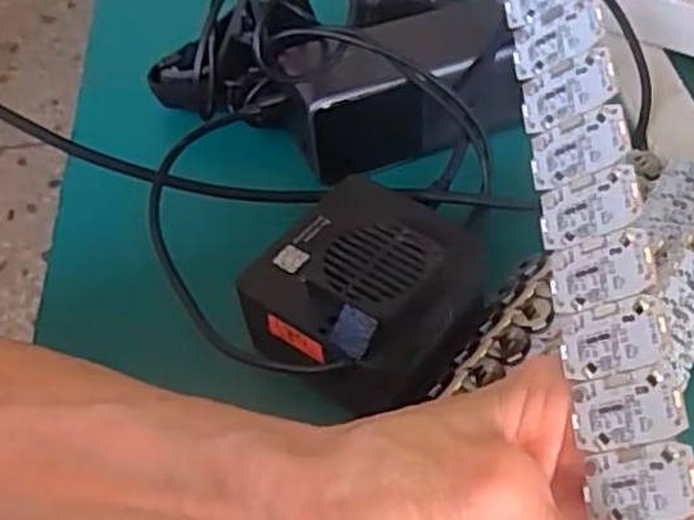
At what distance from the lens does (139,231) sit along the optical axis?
1.347 feet

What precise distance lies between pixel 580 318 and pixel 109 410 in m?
0.143

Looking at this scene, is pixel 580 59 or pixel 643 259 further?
pixel 580 59

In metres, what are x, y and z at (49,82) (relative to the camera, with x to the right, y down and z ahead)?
(-0.634, -0.387, 1.857)

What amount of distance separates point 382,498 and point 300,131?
25.6 centimetres

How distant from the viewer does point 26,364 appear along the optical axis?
0.918 feet

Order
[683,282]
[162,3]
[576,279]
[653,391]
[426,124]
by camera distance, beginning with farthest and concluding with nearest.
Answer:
[162,3], [426,124], [683,282], [576,279], [653,391]

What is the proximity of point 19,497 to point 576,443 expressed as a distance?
0.174 m

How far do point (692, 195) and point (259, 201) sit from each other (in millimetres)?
205

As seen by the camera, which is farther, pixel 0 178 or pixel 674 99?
pixel 0 178

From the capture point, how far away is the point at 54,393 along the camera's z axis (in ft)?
0.865

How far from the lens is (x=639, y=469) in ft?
0.584

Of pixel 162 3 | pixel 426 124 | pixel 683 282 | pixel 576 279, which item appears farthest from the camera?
pixel 162 3

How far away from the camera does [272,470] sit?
20.7cm

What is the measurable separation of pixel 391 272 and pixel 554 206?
9.1 centimetres

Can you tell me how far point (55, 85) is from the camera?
184.7cm

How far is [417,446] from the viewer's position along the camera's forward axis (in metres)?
0.188

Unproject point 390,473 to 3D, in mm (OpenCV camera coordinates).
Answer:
(11, 50, 187)

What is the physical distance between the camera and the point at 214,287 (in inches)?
15.45

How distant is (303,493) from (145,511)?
6.1 cm

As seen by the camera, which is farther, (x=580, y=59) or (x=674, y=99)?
(x=674, y=99)

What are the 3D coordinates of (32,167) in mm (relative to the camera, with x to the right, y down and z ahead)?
(-602, -182, 1674)

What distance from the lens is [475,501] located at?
0.171 meters
